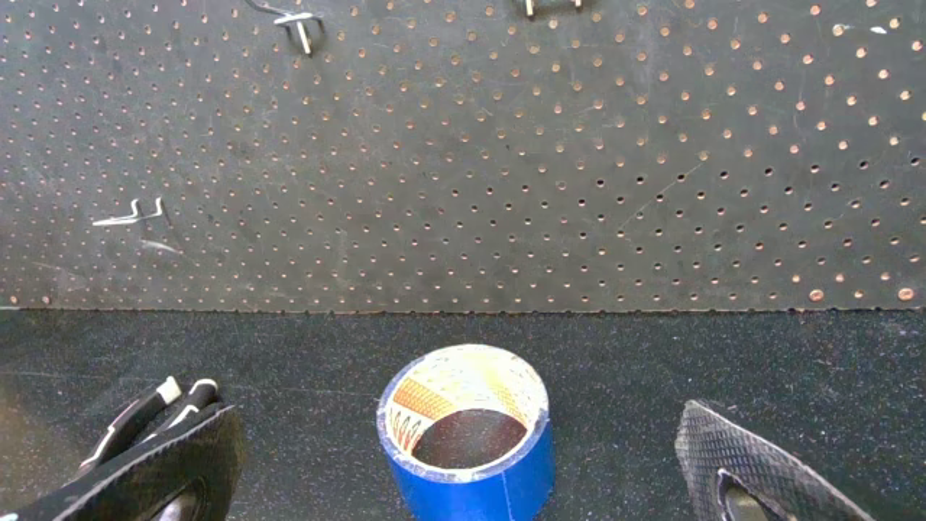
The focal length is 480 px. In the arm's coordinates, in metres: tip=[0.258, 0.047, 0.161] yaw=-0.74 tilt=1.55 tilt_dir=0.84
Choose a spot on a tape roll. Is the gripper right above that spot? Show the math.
Tape roll: at (466, 434)
Spot straight below the gripper: below the image
Error right in the image ≈ -0.023 m
Error up in the image ≈ 0.128 m
Image right, in the arm's axes = (cos(yaw), sin(yaw)) = (cos(-0.74), sin(-0.74)) = (0.738, -0.674)
Image up, in the arm's axes = (-sin(yaw), cos(yaw)) = (0.674, 0.738)
Move = error right × image right + error up × image up = -0.023 × (0.738, -0.674) + 0.128 × (0.674, 0.738) = (0.069, 0.110) m
Goal = tip + move = (0.258, 0.047) + (0.069, 0.110) = (0.327, 0.157) m
Distance to move = √(0.069² + 0.110²) = 0.130 m
Lined up (within 0.02 m)? 0.130 ≥ 0.02, so no
